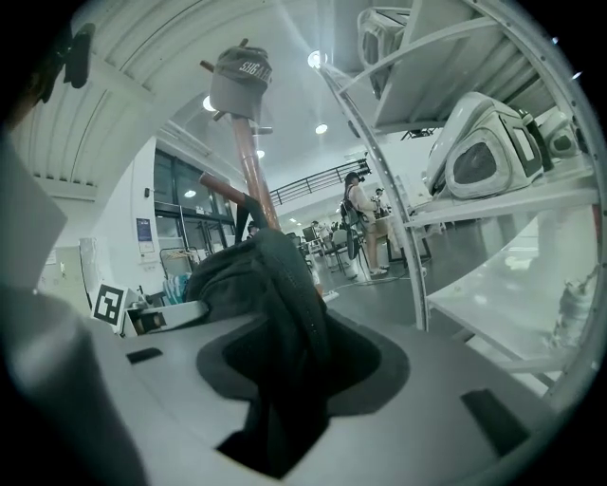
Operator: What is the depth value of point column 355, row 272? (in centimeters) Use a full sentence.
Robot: Seen from the camera, point column 355, row 272 lies at a depth of 228.1 centimeters.
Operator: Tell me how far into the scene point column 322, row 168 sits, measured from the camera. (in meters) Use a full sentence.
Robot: In camera coordinates, point column 322, row 168 has a depth of 5.497 meters.
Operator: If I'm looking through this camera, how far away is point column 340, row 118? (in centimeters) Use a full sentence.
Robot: The z-distance from the camera to point column 340, row 118 is 381.7 centimeters.
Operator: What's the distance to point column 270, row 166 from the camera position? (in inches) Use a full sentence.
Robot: Point column 270, row 166 is at a depth of 217.4 inches.
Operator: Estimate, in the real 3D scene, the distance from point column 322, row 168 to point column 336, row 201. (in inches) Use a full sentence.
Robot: The distance separating point column 322, row 168 and point column 336, row 201 is roughly 59.4 inches.
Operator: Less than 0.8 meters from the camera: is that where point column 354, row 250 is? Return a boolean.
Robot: False
